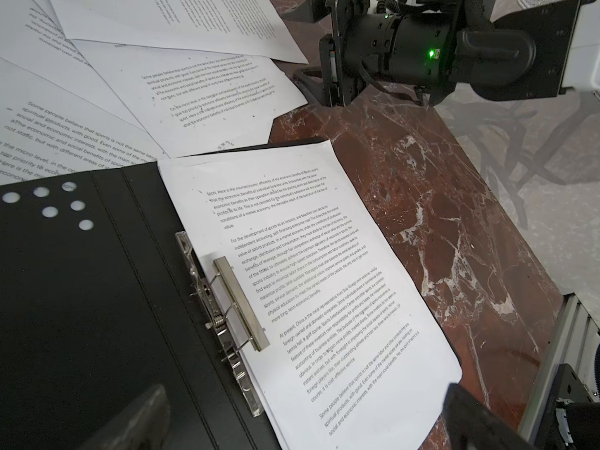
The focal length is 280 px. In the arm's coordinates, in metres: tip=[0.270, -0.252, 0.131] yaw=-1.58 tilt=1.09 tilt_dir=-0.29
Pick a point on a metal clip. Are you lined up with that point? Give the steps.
Metal clip: at (240, 303)
Spot straight below the gripper: (217, 413)
Error right in the image ≈ 0.000 m
Error up in the image ≈ 0.062 m
Image right, in the arm's axes = (cos(yaw), sin(yaw)) = (cos(-1.58), sin(-1.58)) = (-0.009, -1.000)
Image up, in the arm's axes = (-sin(yaw), cos(yaw)) = (1.000, -0.009)
Move = error right × image right + error up × image up = 0.000 × (-0.009, -1.000) + 0.062 × (1.000, -0.009) = (0.062, -0.001) m
New position = tip + move = (0.270, -0.252) + (0.062, -0.001) = (0.332, -0.253) m
Length of the move = √(0.062² + (-0.001)²) = 0.062 m
Lined up (within 0.02 m)? 0.062 ≥ 0.02, so no
